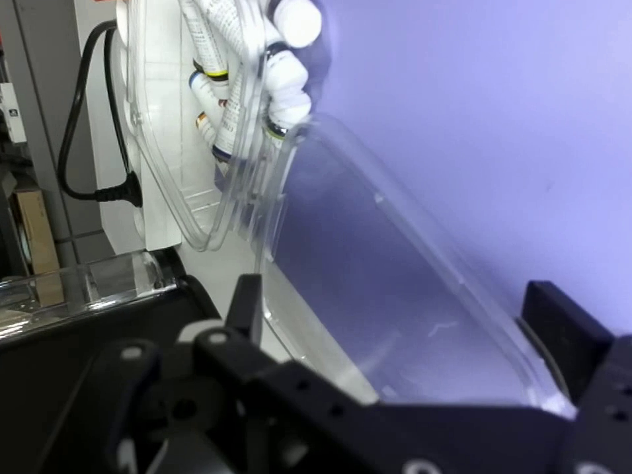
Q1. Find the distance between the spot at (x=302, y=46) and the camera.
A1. 25.9 cm

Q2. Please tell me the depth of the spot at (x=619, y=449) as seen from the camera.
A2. 7.6 cm

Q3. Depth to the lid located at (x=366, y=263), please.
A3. 27.9 cm

